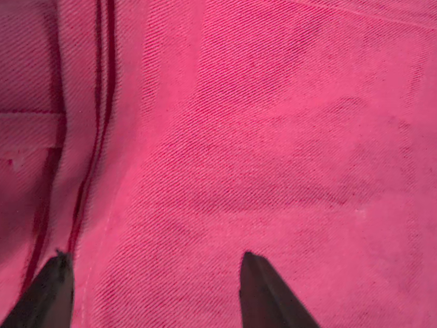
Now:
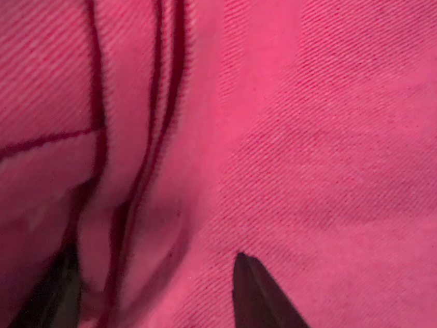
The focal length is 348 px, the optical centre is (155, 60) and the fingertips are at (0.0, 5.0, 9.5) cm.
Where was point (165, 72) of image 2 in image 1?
[104, 86]
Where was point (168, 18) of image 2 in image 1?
[105, 53]
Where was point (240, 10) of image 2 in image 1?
[154, 55]
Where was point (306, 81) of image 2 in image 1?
[202, 108]
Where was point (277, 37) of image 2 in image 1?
[181, 75]
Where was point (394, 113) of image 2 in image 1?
[263, 135]
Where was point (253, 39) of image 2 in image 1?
[165, 75]
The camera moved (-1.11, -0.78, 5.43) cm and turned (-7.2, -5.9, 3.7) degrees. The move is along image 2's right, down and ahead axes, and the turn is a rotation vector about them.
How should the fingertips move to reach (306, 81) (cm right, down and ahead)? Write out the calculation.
Same point in image 1: (202, 108)
Lens distortion: small
With the camera's turn undone = (202, 108) rotated by (7.2, 5.9, -3.7) degrees = (240, 60)
Disparity in x = 240 - 306 = -66 px
Pixels from centre = 240 - 155 = 85 px
Depth = (focal length * move right - pixels from centre * move ahead) / disparity = (348 * (-1.11) - 85 * 5.43) / (-66) = (-386.28 - 461.55) / (-66) = -847.83 / (-66) = 12.8 cm
Right of the camera = (x - centre x) * depth / focal length = (306 - 155) * 12.8 / 348 = 5.6 cm
Down from the camera = (y - centre y) * depth / focal length = (81 - 60) * 12.8 / 348 = 0.8 cm
Offset = (right, down, depth) - fingertips = (5.6, 0.8, 12.8) - (0.0, 5.0, 9.5) = (5.6, -4.2, 3.3) cm
Would closing now pinch that exact spot? no
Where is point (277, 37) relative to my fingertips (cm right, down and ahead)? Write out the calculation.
Same point in image 1: (181, 75)
Lens distortion: small
With the camera's turn undone = (181, 75) rotated by (7.2, 5.9, -3.7) degrees = (217, 28)
Disparity in x = 217 - 277 = -60 px
Pixels from centre = 217 - 155 = 62 px
Depth = (focal length * move right - pixels from centre * move ahead) / disparity = (348 * (-1.11) - 62 * 5.43) / (-60) = (-386.28 - 336.66) / (-60) = -722.94 / (-60) = 12.0 cm
Right of the camera = (x - centre x) * depth / focal length = (277 - 155) * 12.0 / 348 = 4.2 cm
Down from the camera = (y - centre y) * depth / focal length = (37 - 60) * 12.0 / 348 = -0.8 cm
Offset = (right, down, depth) - fingertips = (4.2, -0.8, 12.0) - (0.0, 5.0, 9.5) = (4.2, -5.8, 2.5) cm
Would closing now pinch that exact spot? no
